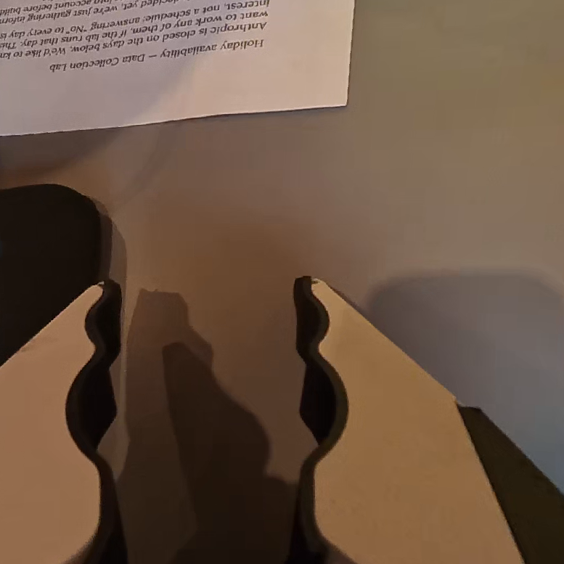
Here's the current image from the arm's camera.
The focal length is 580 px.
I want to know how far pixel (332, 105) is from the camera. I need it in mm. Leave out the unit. 187
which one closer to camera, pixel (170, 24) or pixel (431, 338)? pixel (431, 338)
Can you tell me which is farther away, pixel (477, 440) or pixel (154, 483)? pixel (154, 483)
